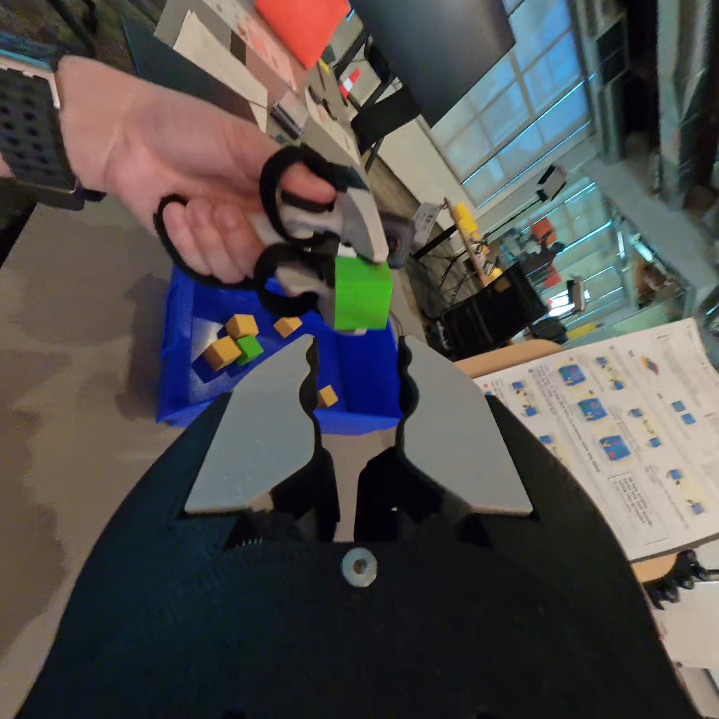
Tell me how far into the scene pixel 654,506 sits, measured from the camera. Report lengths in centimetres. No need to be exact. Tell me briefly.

Pixel 654,506 has a depth from the camera of 40 centimetres.

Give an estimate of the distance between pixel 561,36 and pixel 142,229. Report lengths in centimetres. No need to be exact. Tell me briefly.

Measured in 3D, the distance from pixel 561,36 to pixel 142,229 is 623 centimetres.

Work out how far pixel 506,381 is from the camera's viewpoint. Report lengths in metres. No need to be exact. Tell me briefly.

From the lens, pixel 506,381 is about 0.49 metres away.

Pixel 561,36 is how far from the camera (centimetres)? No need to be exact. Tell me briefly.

From the viewpoint of this photo, pixel 561,36 is 400 centimetres away.

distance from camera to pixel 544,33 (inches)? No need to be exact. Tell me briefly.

The estimated depth of pixel 544,33 from the camera is 155 inches.

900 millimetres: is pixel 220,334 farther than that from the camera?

No

